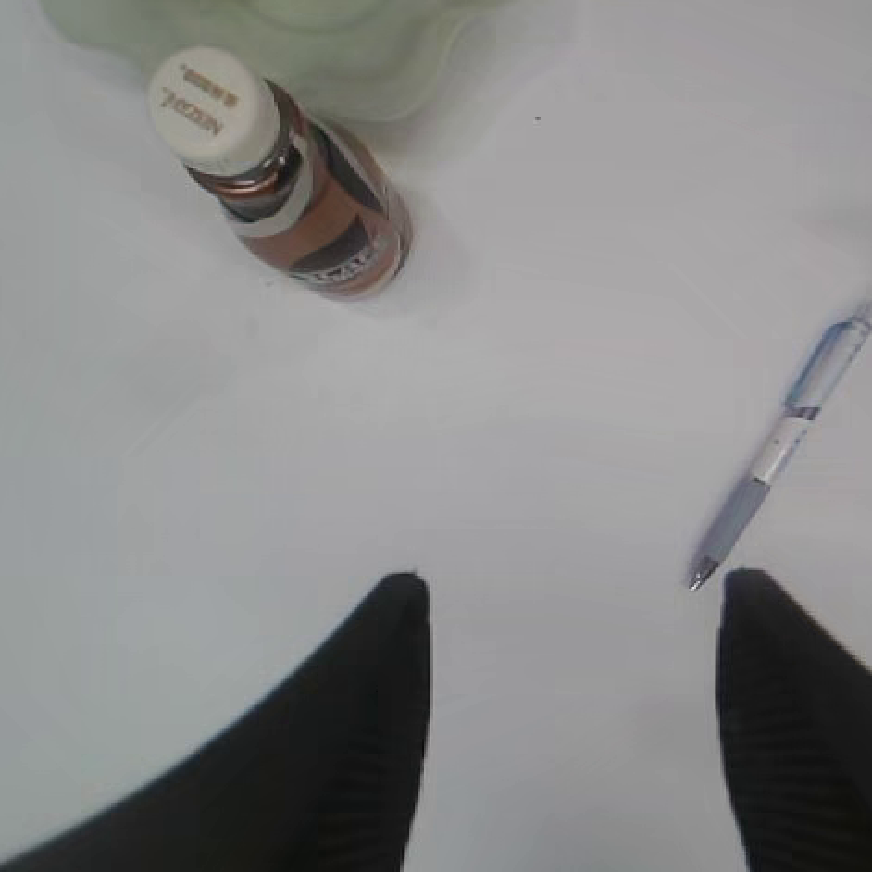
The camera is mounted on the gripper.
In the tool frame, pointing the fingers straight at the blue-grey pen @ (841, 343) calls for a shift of 0.119 m to the right and 0.047 m down.
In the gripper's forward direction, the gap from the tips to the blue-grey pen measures 0.278 m.
